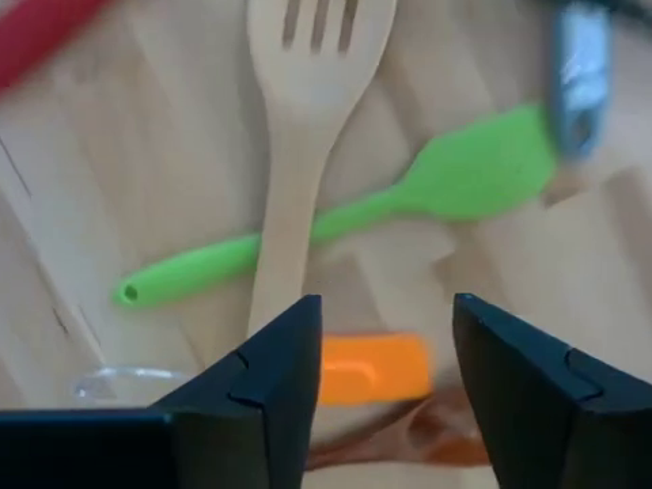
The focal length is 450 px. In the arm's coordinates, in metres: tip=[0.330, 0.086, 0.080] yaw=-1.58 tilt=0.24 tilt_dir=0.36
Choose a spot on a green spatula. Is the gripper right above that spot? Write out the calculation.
Green spatula: at (371, 204)
Spot straight below the gripper: (396, 257)
Gap right in the image ≈ -0.011 m
Gap up in the image ≈ 0.024 m
Image right, in the arm's axes = (cos(yaw), sin(yaw)) = (cos(-1.58), sin(-1.58)) = (-0.009, -1.000)
Image up, in the arm's axes = (-sin(yaw), cos(yaw)) = (1.000, -0.009)
Move = gap right × image right + gap up × image up = -0.011 × (-0.009, -1.000) + 0.024 × (1.000, -0.009) = (0.024, 0.011) m
Target = tip + move = (0.330, 0.086) + (0.024, 0.011) = (0.354, 0.097) m
Distance to move = √(0.024² + 0.011²) = 0.026 m
Lined up (within 0.02 m)? 0.026 ≥ 0.02, so no
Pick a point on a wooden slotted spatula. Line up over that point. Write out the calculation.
Wooden slotted spatula: at (296, 122)
Spot straight below the gripper: (396, 257)
Gap right in the image ≈ -0.044 m
Gap up in the image ≈ 0.059 m
Image right, in the arm's axes = (cos(yaw), sin(yaw)) = (cos(-1.58), sin(-1.58)) = (-0.009, -1.000)
Image up, in the arm's axes = (-sin(yaw), cos(yaw)) = (1.000, -0.009)
Move = gap right × image right + gap up × image up = -0.044 × (-0.009, -1.000) + 0.059 × (1.000, -0.009) = (0.059, 0.043) m
Target = tip + move = (0.330, 0.086) + (0.059, 0.043) = (0.389, 0.129) m
Distance to move = √(0.059² + 0.043²) = 0.073 m
Already lined up (within 0.02 m)? 0.073 ≥ 0.02, so no
